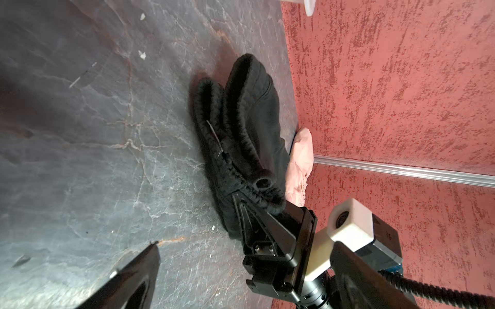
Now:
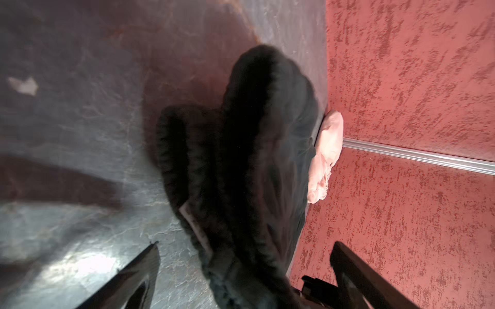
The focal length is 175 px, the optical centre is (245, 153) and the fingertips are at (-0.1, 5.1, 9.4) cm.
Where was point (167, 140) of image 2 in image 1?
[201, 102]
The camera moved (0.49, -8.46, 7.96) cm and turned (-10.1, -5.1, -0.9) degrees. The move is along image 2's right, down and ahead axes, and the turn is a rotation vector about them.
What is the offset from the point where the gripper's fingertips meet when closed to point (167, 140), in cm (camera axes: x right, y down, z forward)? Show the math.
Match in image 1: (201, 102)
Lens distortion: small, but non-square pixels can throw off triangulation
Depth ≈ 9.4 cm
Right of the camera = (x - centre x) × depth / focal length = (167 - 245) × 9.4 / 175 = -4.2 cm
Down from the camera = (y - centre y) × depth / focal length = (140 - 153) × 9.4 / 175 = -0.7 cm
From the fingertips = (right, down, depth) - fingertips = (-4.2, -0.7, 9.4) - (-0.1, 5.1, 9.4) = (-4.1, -5.8, 0.0) cm
Between the fingers? no
